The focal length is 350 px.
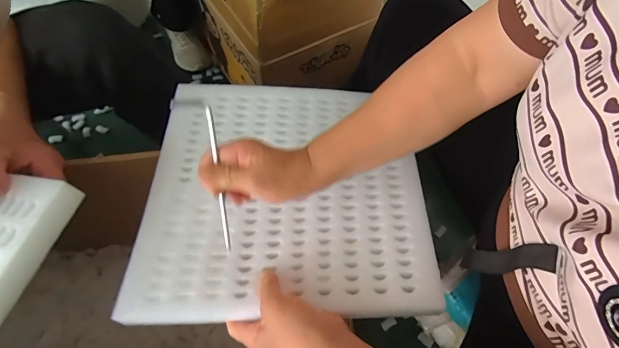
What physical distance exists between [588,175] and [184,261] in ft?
1.261

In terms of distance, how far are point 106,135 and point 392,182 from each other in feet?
2.669

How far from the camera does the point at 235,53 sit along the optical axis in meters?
0.844

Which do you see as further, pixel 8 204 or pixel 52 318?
pixel 52 318

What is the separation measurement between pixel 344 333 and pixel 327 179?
0.491 feet

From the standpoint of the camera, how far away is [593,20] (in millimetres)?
202

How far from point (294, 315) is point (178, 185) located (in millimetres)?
235

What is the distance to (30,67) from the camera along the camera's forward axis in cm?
51.8

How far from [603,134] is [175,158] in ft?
1.493

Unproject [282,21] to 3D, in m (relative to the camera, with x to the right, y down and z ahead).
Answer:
(-0.049, -0.292, 0.676)

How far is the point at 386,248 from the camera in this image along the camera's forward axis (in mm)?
397

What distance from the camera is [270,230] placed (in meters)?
0.425

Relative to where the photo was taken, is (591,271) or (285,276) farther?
(285,276)

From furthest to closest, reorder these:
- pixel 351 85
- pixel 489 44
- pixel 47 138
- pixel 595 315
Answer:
1. pixel 47 138
2. pixel 351 85
3. pixel 489 44
4. pixel 595 315

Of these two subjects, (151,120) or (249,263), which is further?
(151,120)

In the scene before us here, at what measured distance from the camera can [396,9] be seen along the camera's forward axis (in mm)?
512

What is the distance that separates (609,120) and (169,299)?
1.358 feet

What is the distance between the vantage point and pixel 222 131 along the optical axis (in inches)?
19.64

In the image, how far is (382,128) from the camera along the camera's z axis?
36.1 cm

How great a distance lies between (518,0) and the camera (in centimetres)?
25.9

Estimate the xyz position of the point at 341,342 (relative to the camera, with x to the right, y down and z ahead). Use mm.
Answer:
(30, 150, 310)

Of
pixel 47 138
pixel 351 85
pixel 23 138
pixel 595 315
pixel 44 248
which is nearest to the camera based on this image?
pixel 595 315

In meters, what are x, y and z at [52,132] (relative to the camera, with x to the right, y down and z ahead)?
(-0.621, -0.100, 0.914)
